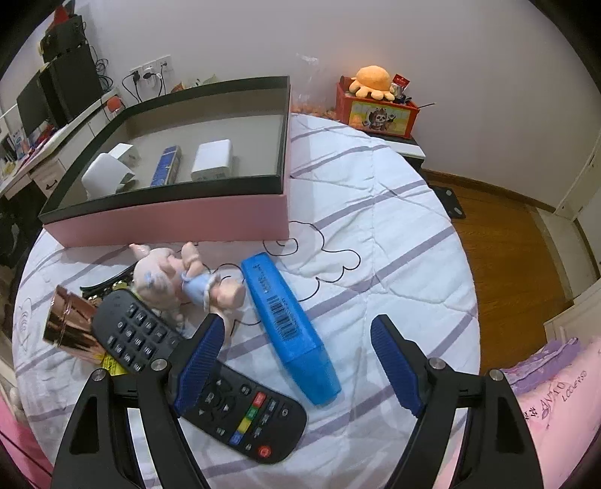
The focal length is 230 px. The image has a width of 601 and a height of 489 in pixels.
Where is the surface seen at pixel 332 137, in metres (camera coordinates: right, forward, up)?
(0.044, 0.247, 0.143)

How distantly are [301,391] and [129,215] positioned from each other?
0.17 m

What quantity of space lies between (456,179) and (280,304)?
66.19 inches

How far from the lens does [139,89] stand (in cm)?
73.0

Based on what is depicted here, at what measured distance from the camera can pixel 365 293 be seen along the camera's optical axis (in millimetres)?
149

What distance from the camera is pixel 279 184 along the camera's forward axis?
0.13 meters

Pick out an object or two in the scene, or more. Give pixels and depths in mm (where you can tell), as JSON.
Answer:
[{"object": "round table", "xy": [394, 226], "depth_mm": 178}, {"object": "pig plush", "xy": [169, 278], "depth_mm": 119}, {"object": "orange plush", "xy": [373, 81], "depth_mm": 667}, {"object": "black remote", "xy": [210, 380]}, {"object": "rose-gold round tin", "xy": [70, 324]}, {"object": "blue case", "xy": [289, 327], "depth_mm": 128}]

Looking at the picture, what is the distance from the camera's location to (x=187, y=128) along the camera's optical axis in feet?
0.90

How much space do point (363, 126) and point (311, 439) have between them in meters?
1.00

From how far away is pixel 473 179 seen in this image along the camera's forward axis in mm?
1232

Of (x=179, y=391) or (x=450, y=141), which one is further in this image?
(x=450, y=141)

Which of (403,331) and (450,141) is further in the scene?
(450,141)

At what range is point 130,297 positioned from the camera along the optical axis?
123 mm

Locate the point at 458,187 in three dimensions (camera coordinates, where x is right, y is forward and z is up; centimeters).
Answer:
(113.2, 127.9, 48.9)

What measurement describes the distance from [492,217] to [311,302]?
1.73 meters

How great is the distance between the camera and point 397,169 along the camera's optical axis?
218 millimetres

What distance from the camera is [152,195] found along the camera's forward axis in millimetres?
131

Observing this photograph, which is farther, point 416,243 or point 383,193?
point 383,193
